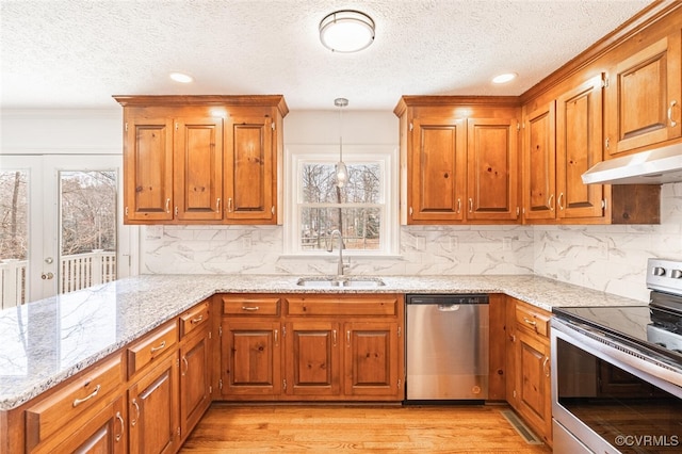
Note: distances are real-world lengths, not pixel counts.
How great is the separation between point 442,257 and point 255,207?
1.76 meters

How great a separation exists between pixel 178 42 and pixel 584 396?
2.88 m

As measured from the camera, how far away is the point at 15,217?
3271mm

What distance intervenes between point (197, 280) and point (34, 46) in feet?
6.07

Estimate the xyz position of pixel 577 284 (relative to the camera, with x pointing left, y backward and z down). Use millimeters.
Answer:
(-1799, -2689, 435)

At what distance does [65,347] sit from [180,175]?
1.85m

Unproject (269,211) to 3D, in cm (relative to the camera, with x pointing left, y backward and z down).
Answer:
(60, -293, -13)

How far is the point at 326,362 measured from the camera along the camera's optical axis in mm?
2605

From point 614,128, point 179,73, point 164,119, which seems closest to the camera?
point 614,128

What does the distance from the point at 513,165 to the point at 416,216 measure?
905mm

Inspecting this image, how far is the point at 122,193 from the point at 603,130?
3811 mm

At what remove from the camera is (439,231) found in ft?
10.8

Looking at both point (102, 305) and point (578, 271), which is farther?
point (578, 271)

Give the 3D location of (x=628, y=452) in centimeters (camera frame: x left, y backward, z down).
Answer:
(-116, -143, 91)

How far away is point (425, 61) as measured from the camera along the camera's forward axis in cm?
230

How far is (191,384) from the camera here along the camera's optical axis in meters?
2.21

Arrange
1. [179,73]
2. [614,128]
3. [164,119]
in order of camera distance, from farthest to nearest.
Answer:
[164,119]
[179,73]
[614,128]

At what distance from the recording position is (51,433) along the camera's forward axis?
1.08m

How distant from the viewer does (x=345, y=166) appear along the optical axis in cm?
319

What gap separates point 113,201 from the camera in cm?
331

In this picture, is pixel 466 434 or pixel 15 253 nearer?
pixel 466 434

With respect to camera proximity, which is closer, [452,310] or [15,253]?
[452,310]

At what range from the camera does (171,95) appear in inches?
114
